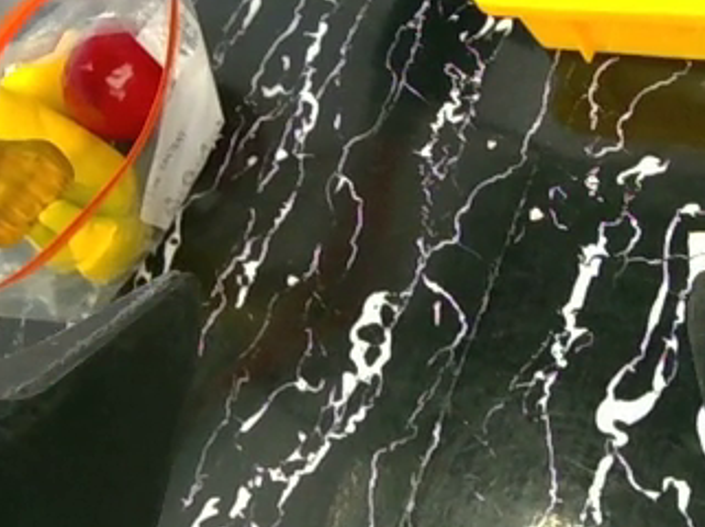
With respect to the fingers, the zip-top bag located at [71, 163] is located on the left.
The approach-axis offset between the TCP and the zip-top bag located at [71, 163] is 22.9cm.
